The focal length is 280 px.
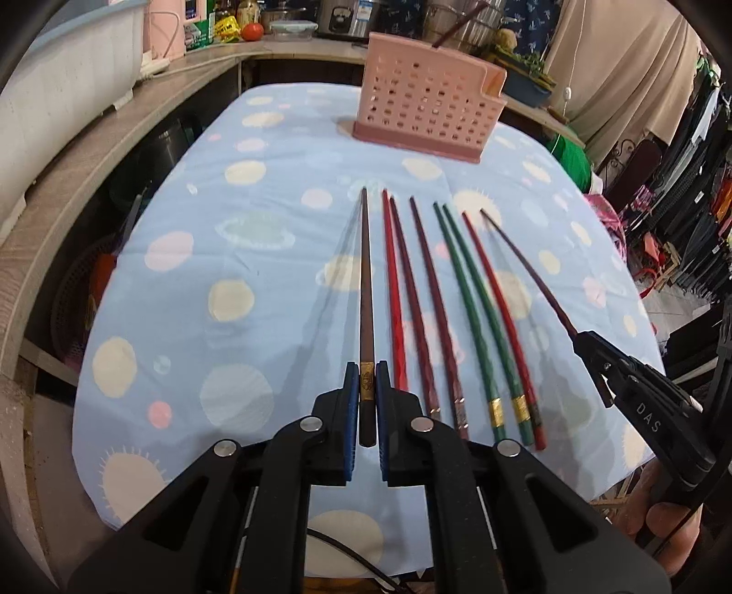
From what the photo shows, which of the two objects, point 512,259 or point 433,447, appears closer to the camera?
point 433,447

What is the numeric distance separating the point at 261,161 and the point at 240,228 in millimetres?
107

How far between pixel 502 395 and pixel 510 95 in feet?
3.173

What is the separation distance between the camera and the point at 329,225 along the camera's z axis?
0.778 ft

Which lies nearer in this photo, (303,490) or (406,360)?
(303,490)

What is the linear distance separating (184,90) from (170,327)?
13.40 inches

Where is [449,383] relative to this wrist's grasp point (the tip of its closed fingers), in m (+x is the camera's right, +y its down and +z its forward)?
(0.058, 0.025, 0.052)

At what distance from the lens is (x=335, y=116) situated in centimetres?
35.9

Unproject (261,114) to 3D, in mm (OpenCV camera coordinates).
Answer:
(-159, -276, 339)

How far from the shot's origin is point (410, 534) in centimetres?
12.6

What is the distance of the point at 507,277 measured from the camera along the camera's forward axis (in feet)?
0.807

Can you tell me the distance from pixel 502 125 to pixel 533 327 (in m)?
0.526

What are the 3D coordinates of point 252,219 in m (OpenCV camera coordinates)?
(-0.100, -0.068, 0.227)

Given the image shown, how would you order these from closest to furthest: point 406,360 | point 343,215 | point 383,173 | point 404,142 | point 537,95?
point 406,360
point 343,215
point 383,173
point 404,142
point 537,95

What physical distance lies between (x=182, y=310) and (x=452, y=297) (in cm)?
21.0

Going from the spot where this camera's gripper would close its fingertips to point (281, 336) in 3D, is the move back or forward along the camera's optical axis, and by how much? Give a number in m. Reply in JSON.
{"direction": "forward", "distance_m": 0.050}

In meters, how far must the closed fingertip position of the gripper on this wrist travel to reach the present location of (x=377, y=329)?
0.067

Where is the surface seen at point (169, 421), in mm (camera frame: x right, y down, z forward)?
(-126, 80, 135)

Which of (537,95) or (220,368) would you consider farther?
(537,95)

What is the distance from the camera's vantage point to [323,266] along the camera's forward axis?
0.704 feet

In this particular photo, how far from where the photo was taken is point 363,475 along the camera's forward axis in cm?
14.4

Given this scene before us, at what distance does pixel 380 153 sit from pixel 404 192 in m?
0.079

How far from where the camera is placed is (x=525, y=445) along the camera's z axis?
0.164 metres

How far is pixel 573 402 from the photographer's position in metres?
0.189

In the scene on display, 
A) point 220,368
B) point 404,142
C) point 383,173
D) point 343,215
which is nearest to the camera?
point 220,368

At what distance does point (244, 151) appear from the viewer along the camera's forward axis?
0.279 meters

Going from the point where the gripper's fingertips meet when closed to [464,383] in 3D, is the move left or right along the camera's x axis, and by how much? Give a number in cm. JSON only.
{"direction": "right", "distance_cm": 6.9}
